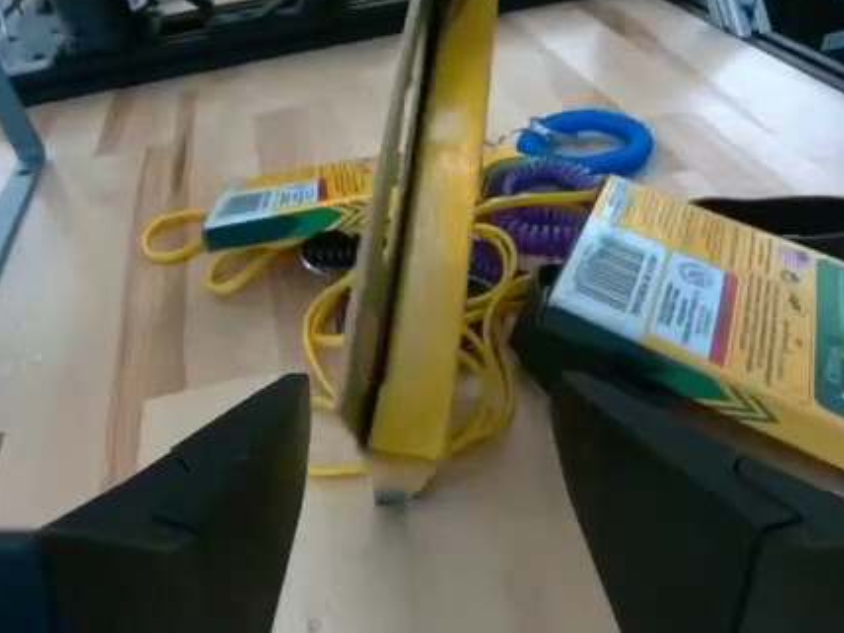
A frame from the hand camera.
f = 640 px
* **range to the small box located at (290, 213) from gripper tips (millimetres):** 127
